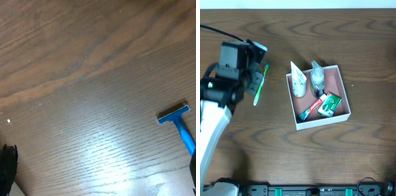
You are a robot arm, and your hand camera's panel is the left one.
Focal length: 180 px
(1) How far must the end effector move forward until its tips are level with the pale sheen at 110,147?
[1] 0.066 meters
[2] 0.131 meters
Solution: [2] 0.131 meters
